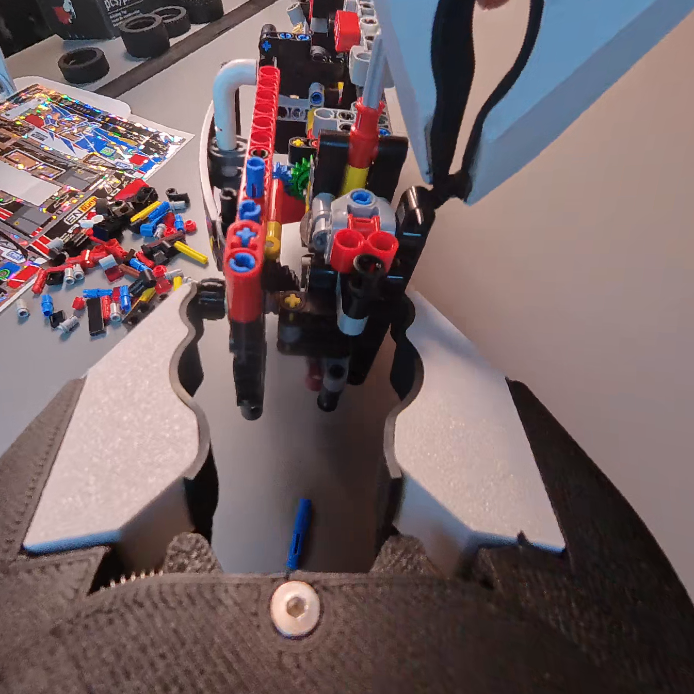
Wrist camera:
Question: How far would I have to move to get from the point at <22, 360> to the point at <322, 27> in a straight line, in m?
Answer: Approx. 0.226 m

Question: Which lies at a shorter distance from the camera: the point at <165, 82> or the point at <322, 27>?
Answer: The point at <322, 27>

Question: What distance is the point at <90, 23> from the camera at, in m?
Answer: Approx. 0.377 m

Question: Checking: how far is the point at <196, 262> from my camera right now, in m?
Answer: Approx. 0.232 m

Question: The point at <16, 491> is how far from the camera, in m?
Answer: Approx. 0.063 m

